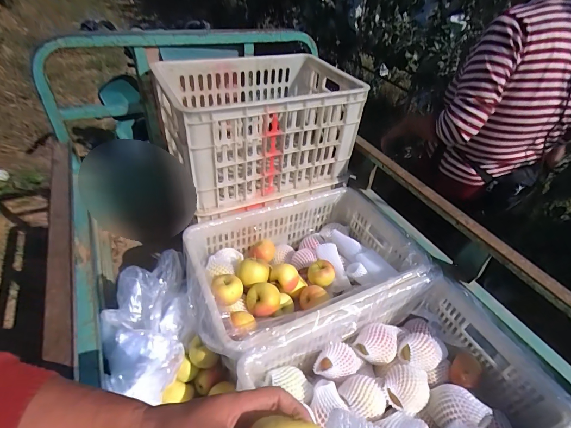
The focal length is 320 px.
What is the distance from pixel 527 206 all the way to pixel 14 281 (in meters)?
2.579

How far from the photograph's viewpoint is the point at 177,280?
0.777 metres

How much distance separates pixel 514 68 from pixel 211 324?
0.900m

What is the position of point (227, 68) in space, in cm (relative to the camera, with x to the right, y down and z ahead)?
(-17.2, -43.1, 95.5)

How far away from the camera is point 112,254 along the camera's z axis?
1089mm

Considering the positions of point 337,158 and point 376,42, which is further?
point 376,42

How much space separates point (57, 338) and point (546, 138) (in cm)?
117.3

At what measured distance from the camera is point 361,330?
72.4 cm

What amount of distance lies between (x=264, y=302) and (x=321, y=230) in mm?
381

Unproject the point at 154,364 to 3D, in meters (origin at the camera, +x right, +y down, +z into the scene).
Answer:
(-0.260, 0.299, 0.640)

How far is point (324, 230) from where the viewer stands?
102.1cm

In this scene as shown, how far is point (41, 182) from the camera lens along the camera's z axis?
2059mm

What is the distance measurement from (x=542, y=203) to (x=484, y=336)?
137.8 cm

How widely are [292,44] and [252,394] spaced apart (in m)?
1.006

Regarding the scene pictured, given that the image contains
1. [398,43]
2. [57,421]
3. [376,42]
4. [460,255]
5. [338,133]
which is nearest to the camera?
[57,421]

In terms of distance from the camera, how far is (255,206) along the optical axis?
0.899 metres

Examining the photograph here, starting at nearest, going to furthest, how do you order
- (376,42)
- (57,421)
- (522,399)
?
(57,421), (522,399), (376,42)

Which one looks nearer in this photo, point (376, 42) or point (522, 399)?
point (522, 399)

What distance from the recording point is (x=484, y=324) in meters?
0.700

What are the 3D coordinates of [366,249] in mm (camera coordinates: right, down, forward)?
(226, 100, 898)

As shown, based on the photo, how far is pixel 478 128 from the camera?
33.31 inches

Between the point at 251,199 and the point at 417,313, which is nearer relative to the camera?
the point at 417,313

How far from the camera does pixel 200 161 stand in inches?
30.10
